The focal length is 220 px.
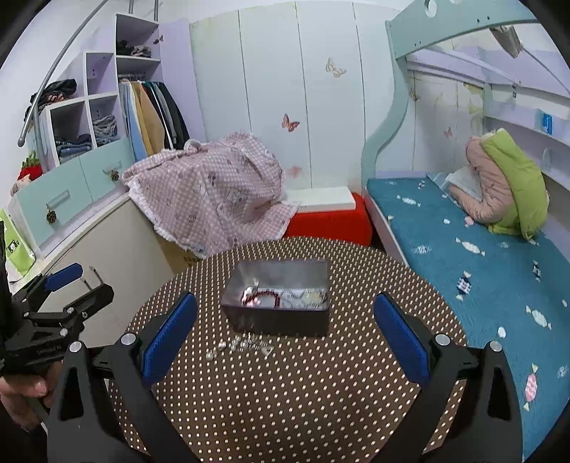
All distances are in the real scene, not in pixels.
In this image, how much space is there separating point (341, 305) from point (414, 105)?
1552 mm

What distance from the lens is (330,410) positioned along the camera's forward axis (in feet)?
0.61

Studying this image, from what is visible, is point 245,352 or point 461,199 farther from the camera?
point 461,199

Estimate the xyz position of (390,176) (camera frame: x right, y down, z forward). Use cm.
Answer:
(78.5, -41.2, 146.9)

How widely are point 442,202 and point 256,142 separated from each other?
4.000 feet

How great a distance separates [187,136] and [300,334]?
4.950ft

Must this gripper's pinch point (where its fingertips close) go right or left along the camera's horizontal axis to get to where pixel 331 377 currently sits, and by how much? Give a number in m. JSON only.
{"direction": "right", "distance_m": 0.057}

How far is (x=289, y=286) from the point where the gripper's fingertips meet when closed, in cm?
23.7

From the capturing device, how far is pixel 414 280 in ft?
1.10

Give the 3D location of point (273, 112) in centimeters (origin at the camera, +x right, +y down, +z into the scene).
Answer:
(-7.7, -81.8, 133.9)

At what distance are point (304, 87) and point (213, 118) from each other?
675 millimetres

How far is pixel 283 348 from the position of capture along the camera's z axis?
0.27m

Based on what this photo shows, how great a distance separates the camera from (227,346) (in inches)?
11.02

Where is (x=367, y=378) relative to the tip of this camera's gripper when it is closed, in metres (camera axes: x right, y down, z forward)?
(0.101, 0.144, 0.083)

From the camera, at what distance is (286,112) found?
1332 millimetres

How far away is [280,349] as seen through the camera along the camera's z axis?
27.1 cm

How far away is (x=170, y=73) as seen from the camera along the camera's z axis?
1.10 m

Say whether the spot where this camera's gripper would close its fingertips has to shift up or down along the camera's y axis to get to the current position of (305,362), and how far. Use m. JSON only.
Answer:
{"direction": "down", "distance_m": 0.134}

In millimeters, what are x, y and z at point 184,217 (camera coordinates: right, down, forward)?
(-458, -69, 926)

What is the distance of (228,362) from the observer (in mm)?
256

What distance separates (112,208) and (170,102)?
84.1 cm

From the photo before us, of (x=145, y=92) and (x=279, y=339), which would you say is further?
(x=145, y=92)

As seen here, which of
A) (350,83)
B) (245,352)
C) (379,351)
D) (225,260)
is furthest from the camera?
(350,83)

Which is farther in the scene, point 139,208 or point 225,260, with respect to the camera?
point 139,208

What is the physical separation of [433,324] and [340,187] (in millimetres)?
1394

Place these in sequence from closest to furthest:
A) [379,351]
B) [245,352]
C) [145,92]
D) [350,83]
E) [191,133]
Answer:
[379,351], [245,352], [145,92], [350,83], [191,133]

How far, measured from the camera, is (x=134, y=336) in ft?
0.21
